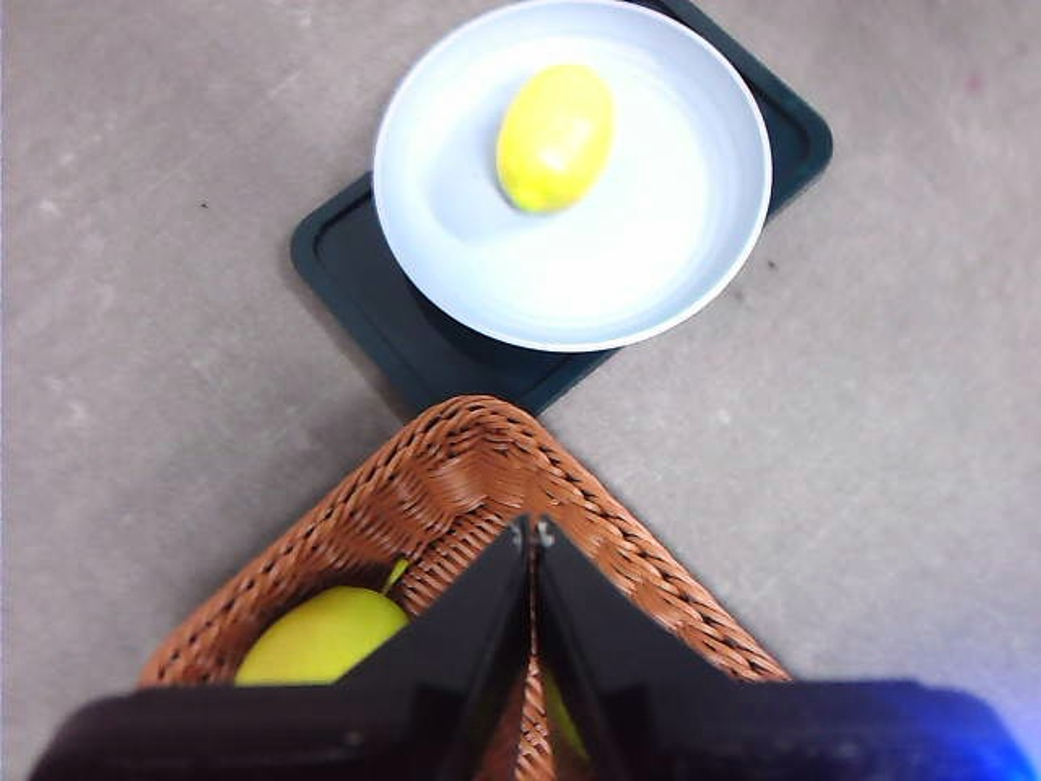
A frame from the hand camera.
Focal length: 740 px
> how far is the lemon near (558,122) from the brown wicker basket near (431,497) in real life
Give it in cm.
About 18.5 centimetres.
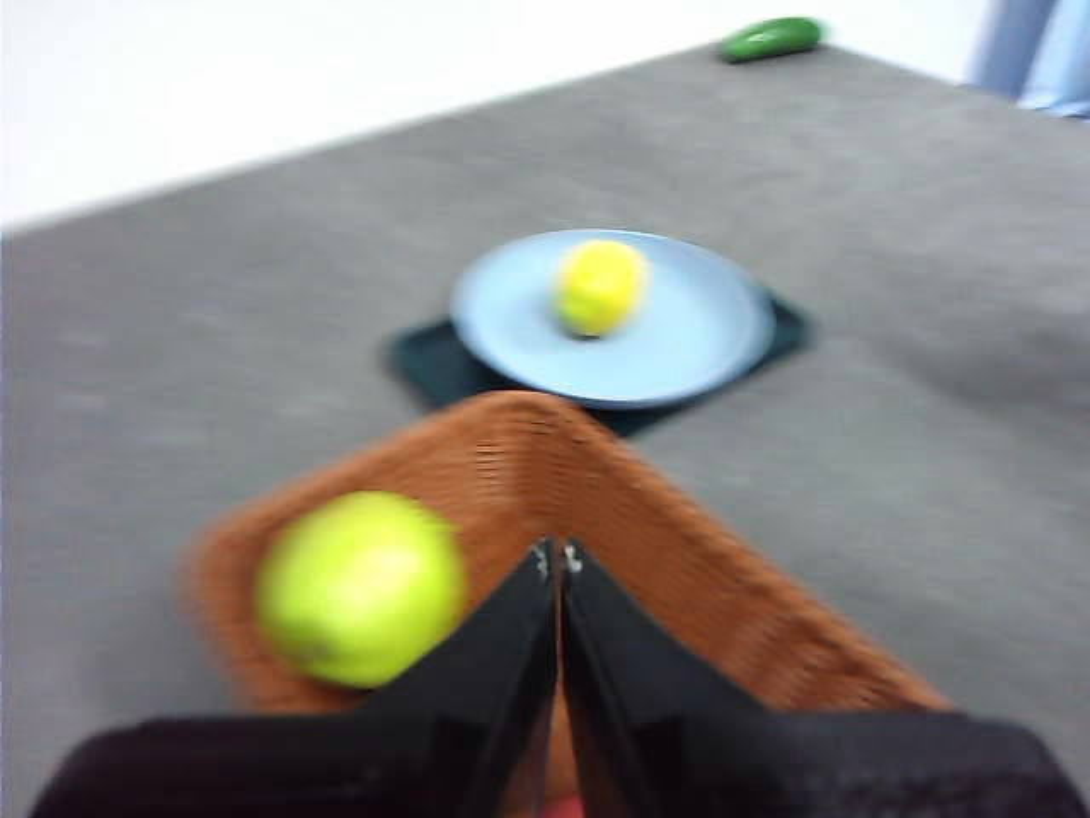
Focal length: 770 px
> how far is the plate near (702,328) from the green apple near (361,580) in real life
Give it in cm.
About 32.7 centimetres.
